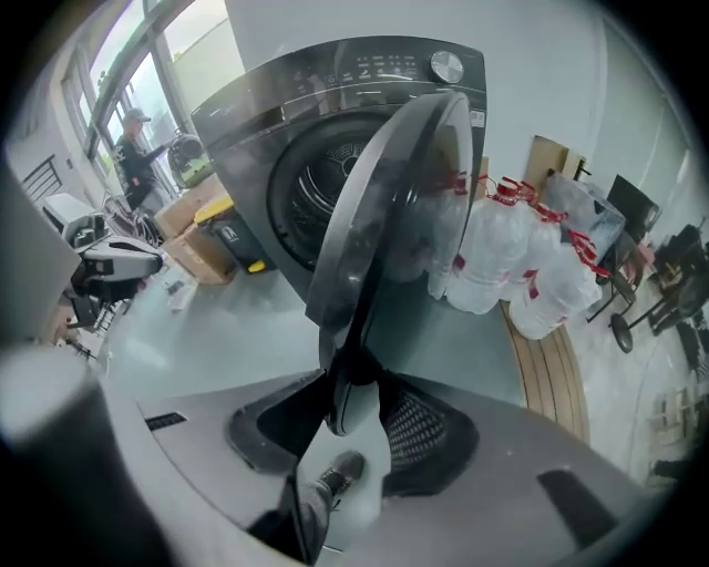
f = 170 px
The depth of pixel (491, 204) is 39.9 cm.
The direct distance between pixel (491, 204) and pixel (254, 165) works out to 64.1 cm.
When pixel (254, 285) and pixel (254, 165) are compared by camera distance, the farther is pixel (254, 285).
From pixel (495, 264) to pixel (254, 285) it is 130.2 cm.
Measured point to point, pixel (485, 327) and pixel (470, 295) are 22.4 cm apart.
Measured from the camera, pixel (485, 327) is 65.6 cm away.
Relative to the camera, pixel (495, 264) sits at a depth of 45.9 cm.
